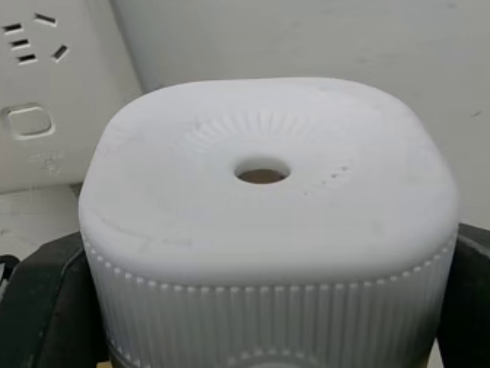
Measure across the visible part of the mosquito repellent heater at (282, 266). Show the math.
Real size ≈ 4.8 cm
Edge pixels: (91, 266), (448, 266)
Size in pixels = 448 − 91 = 357 px
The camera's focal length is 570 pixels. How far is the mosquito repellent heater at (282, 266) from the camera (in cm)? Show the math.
Depth = focal length × real size / size in pixels = 570 × 4.8 / 357 = 7.7 cm
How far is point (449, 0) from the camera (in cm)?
21.3
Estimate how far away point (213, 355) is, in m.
0.075
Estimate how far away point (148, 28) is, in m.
0.243
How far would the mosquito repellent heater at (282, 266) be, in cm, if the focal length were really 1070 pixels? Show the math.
Depth = focal length × real size / size in pixels = 1070 × 4.8 / 357 = 14.4 cm
